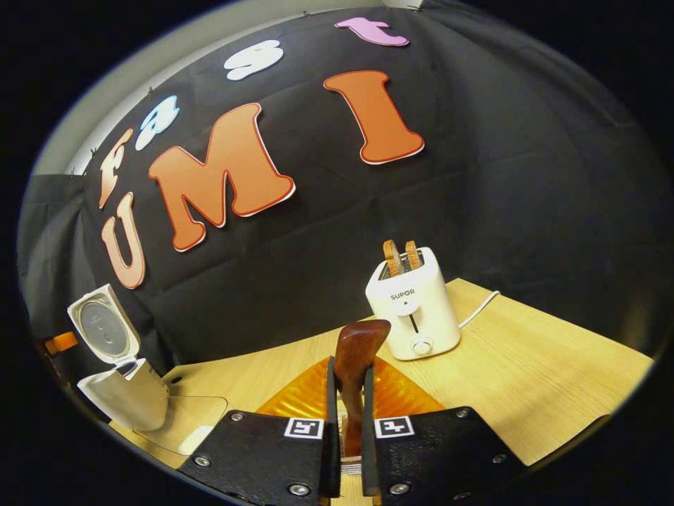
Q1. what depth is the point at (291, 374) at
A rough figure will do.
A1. around 16 in

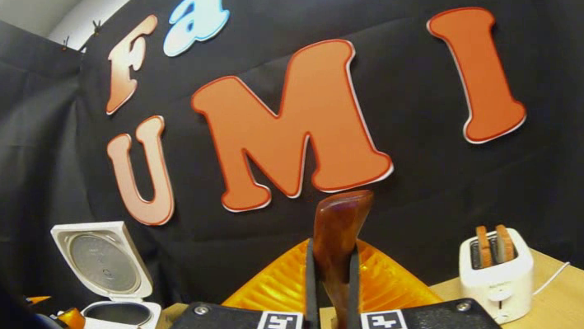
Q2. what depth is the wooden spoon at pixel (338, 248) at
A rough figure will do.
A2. around 4 in

